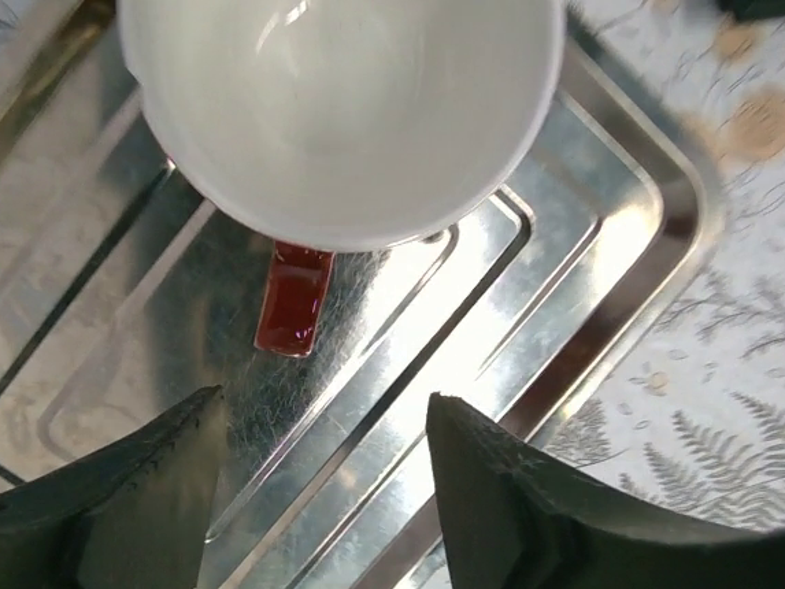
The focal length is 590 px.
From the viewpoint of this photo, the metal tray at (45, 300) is 0.23 m away.
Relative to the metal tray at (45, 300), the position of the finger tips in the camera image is lower.
